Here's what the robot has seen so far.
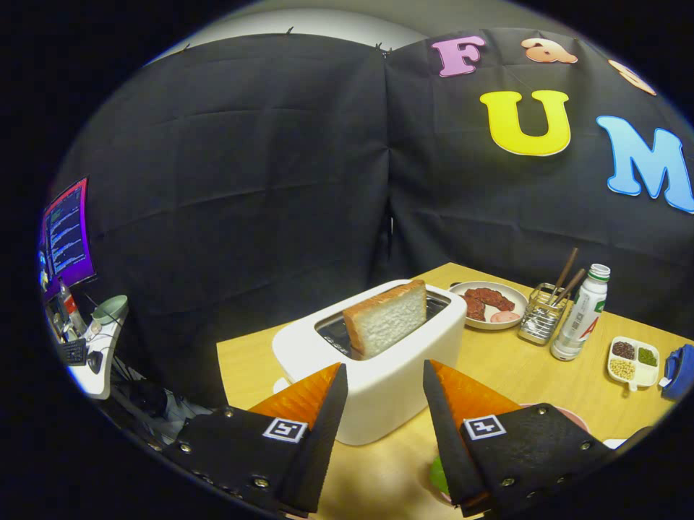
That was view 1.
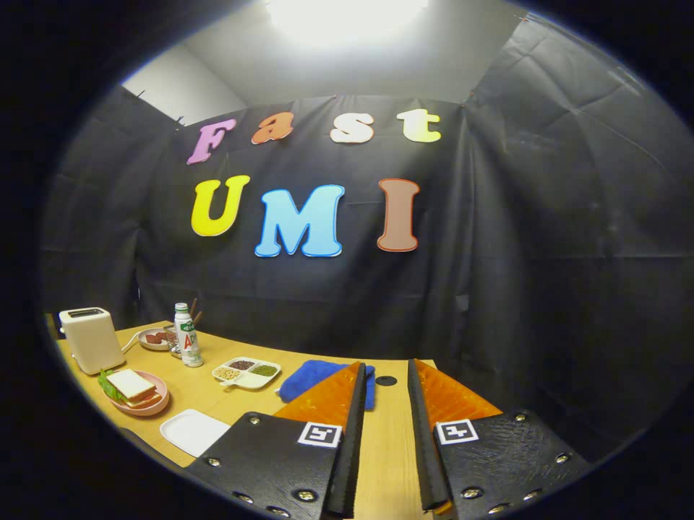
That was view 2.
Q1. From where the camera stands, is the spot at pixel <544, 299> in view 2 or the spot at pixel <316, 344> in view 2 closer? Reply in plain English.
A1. That's the spot at pixel <544, 299> in view 2.

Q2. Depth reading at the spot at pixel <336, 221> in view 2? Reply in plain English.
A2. About 88.4cm.

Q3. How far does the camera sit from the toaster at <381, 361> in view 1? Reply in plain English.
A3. 17.3cm or so.

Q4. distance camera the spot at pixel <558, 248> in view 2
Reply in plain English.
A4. Approximately 48.1cm.

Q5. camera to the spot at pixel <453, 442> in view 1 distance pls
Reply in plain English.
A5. Somewhere near 5.2cm.

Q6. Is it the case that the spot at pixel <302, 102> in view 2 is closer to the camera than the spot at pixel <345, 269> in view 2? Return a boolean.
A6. False

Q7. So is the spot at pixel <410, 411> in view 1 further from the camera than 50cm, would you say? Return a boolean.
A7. False

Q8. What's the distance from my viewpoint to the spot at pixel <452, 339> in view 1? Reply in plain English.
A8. Roughly 23.1cm.

